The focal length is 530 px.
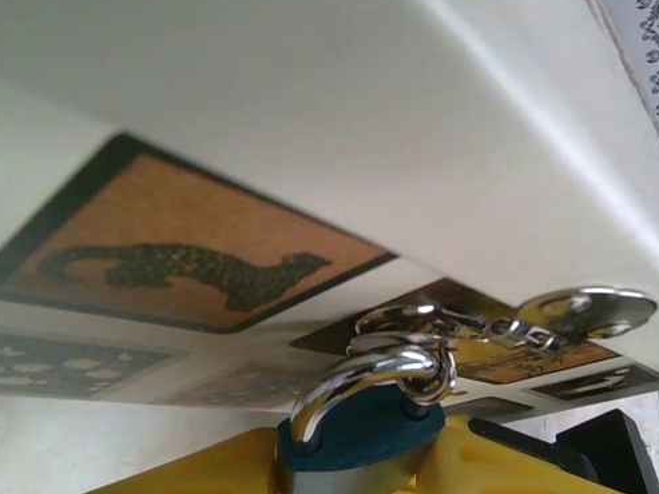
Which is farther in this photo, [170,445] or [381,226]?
[170,445]

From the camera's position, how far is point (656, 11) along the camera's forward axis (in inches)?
22.26

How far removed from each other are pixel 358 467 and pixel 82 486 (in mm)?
86

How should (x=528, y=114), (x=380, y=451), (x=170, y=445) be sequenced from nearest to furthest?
(x=528, y=114) → (x=380, y=451) → (x=170, y=445)

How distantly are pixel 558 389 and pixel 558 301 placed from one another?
0.207ft

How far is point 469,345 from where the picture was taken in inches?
3.32

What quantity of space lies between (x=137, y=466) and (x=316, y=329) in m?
0.089

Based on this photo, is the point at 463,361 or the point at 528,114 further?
the point at 463,361

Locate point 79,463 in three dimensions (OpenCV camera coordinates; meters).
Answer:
(-0.060, 0.052, 0.126)

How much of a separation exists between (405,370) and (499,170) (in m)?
0.034

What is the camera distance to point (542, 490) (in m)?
0.069

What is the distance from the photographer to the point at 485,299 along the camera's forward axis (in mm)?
69

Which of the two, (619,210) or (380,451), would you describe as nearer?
(619,210)

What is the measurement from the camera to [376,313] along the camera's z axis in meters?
0.072

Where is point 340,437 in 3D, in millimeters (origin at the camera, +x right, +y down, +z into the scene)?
(2, 28, 77)

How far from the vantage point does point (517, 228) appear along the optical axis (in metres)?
0.053

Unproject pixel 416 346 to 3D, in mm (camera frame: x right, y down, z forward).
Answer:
(12, 14, 72)

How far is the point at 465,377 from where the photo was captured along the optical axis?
0.104m

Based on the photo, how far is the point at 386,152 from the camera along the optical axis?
4.3cm

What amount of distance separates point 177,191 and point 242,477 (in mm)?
45

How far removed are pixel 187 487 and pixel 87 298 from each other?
2.9 centimetres

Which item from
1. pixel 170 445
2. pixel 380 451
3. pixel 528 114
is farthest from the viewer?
pixel 170 445

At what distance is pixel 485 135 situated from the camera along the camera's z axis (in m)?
0.042
